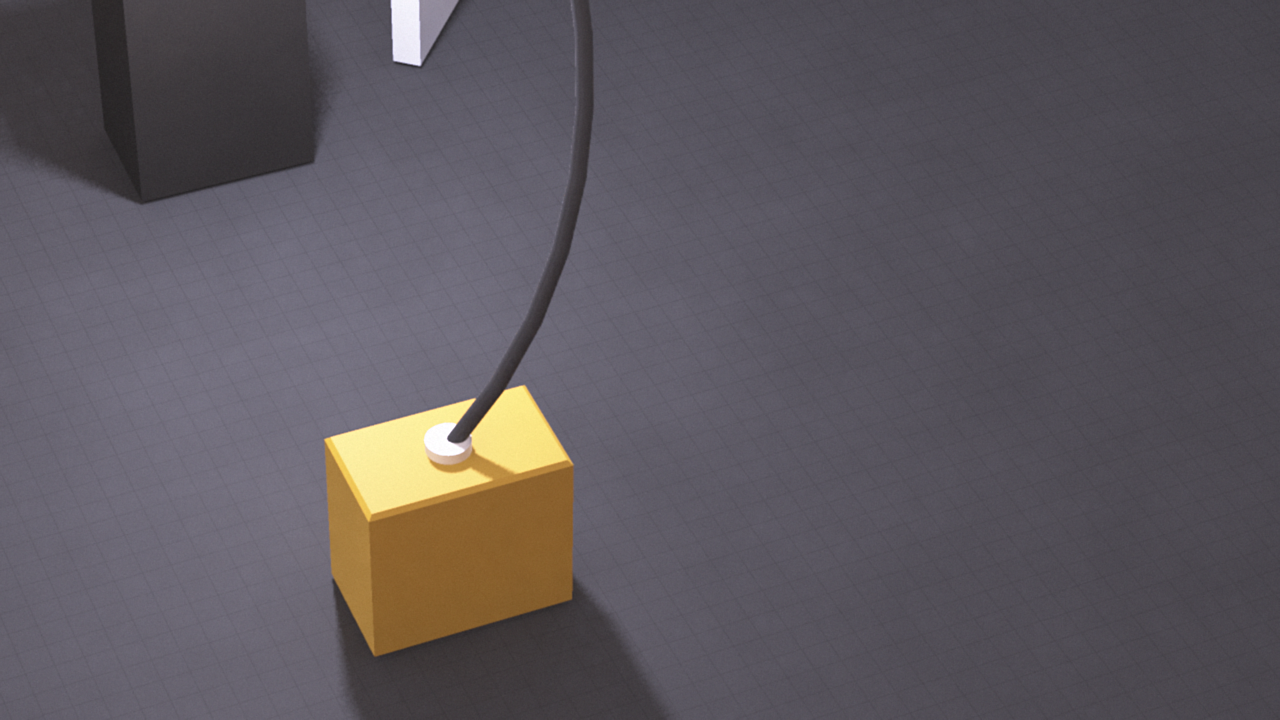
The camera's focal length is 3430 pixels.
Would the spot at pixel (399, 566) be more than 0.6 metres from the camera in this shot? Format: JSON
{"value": true}

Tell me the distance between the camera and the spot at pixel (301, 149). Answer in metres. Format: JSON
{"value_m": 1.62}

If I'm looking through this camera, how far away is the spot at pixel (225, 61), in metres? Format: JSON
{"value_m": 1.57}

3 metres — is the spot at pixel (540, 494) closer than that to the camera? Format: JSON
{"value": true}

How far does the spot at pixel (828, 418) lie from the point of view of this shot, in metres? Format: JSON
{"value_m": 1.50}

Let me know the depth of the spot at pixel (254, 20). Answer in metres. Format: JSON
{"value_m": 1.56}

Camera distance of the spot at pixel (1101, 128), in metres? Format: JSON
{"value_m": 1.66}

